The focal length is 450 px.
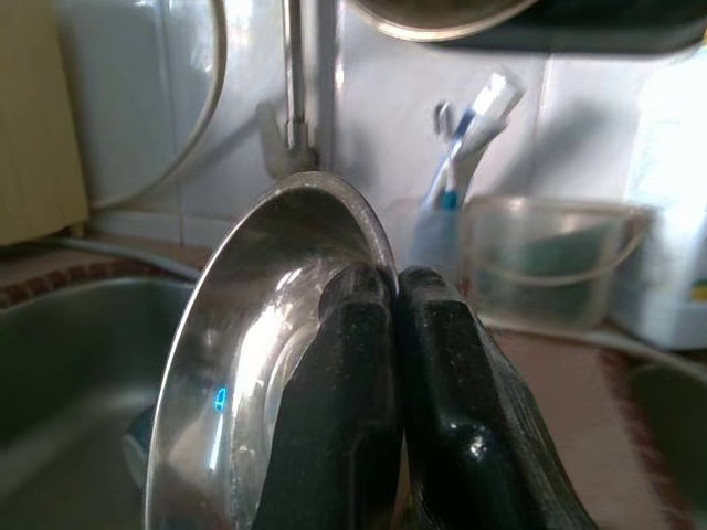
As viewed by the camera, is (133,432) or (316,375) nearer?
(316,375)

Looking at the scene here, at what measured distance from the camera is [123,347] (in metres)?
0.451

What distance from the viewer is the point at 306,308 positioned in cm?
18.5

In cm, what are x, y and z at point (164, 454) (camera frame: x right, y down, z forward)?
(-8.0, 8.4, 18.8)

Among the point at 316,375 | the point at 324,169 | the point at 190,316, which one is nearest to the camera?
the point at 316,375

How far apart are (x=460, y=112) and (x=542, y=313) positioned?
194mm

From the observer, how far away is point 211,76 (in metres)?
0.461

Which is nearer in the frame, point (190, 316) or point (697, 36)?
point (190, 316)

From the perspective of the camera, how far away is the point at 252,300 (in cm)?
20.4

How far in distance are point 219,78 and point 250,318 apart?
0.931ft

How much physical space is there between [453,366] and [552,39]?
0.368 metres

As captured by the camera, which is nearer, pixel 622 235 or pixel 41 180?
pixel 622 235

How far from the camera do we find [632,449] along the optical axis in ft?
0.703

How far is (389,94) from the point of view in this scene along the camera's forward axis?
1.355ft

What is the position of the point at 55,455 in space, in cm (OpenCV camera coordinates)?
(-27.0, 18.0, 40.3)

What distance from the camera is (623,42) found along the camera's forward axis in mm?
333

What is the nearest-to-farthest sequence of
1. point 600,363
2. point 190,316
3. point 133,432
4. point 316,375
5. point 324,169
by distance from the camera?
point 316,375 < point 190,316 < point 600,363 < point 133,432 < point 324,169

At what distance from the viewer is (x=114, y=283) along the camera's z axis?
0.443 m

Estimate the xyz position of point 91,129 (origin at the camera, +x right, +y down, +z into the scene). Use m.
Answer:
(-0.307, -0.150, 0.521)

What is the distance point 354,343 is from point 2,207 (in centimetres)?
49.5

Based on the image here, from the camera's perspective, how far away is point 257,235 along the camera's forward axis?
18.5 centimetres

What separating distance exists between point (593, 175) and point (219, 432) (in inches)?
14.03

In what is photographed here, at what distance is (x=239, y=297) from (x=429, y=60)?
297 millimetres
